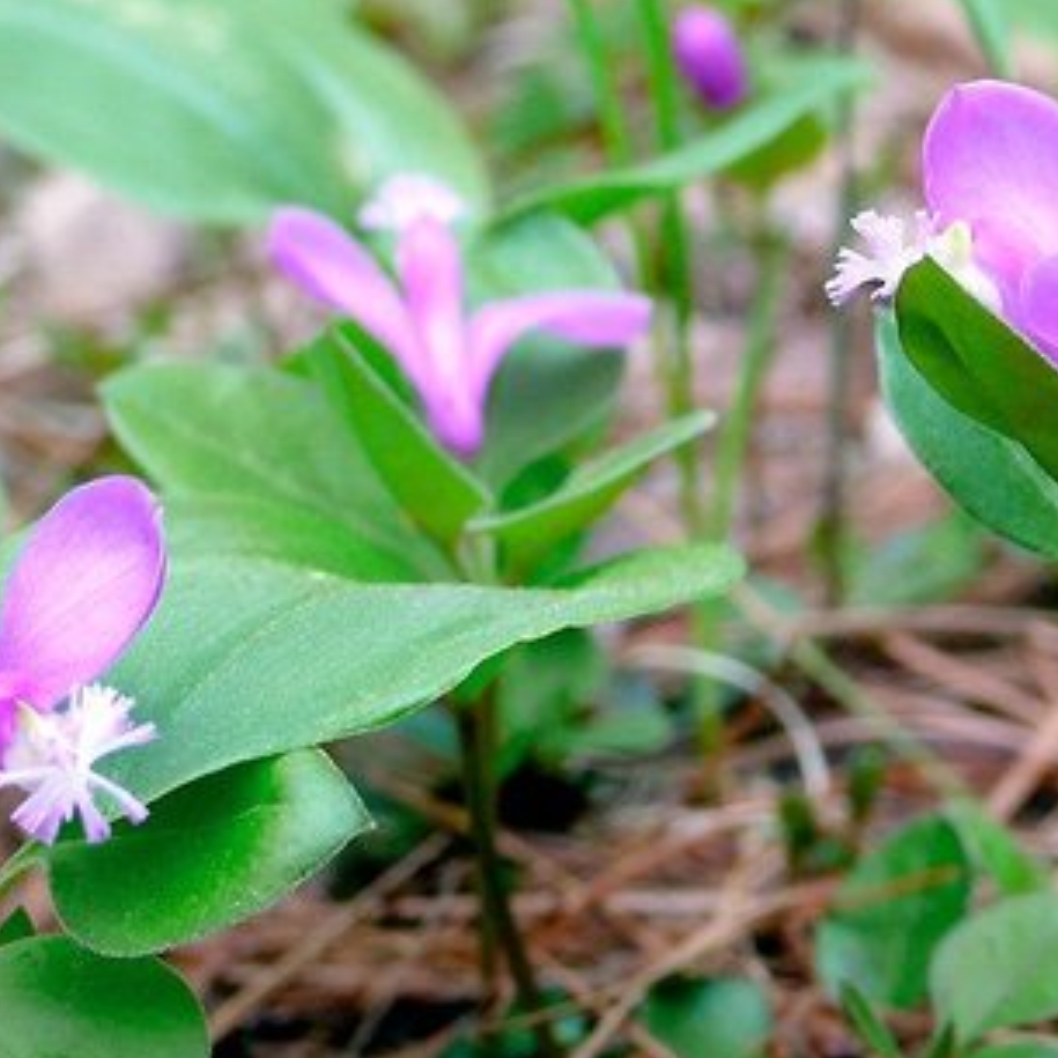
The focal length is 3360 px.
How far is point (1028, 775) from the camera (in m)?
0.261
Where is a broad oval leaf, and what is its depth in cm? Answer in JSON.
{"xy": [175, 81], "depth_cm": 26.6}
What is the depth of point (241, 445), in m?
0.203
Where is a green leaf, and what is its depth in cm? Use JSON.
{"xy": [348, 650], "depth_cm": 16.5}
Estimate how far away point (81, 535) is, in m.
0.165
